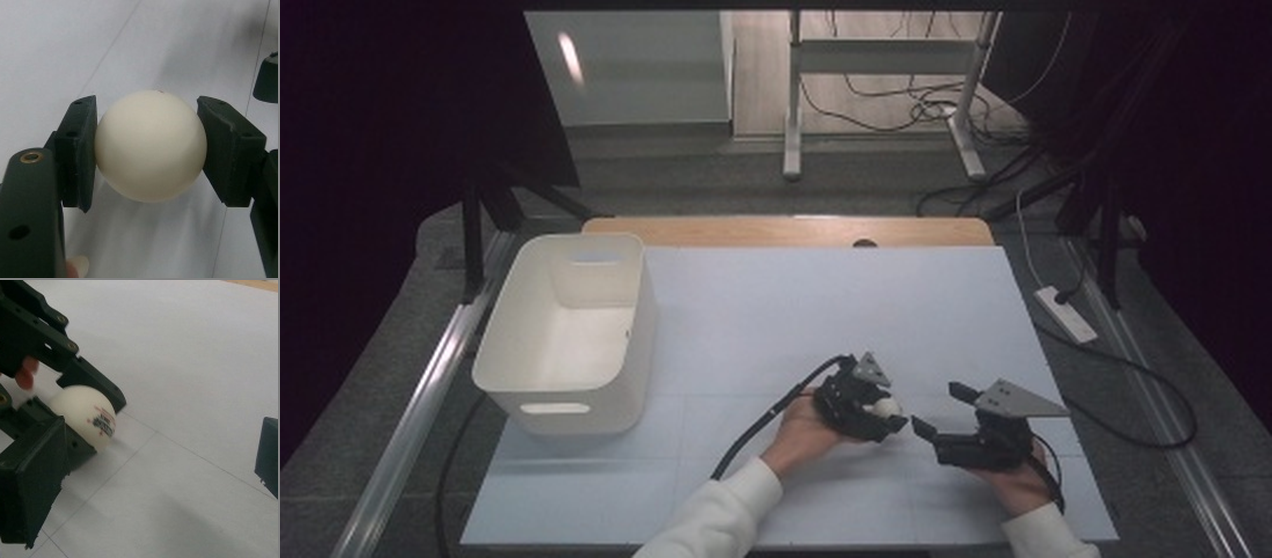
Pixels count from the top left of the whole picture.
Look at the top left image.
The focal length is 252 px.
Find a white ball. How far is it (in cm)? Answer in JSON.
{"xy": [151, 144], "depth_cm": 6.9}
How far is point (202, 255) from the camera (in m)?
0.111
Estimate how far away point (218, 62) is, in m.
0.170
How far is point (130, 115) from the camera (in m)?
0.072
